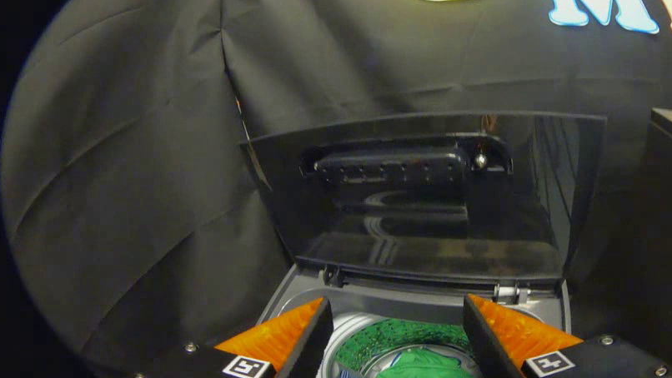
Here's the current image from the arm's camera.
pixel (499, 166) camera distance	191 millimetres
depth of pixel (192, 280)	620 millimetres
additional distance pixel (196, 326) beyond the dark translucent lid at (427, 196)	364 millimetres
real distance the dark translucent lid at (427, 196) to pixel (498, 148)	84 millimetres
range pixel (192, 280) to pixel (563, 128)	803 millimetres
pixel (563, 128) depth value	142 millimetres
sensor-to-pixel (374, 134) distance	236 millimetres
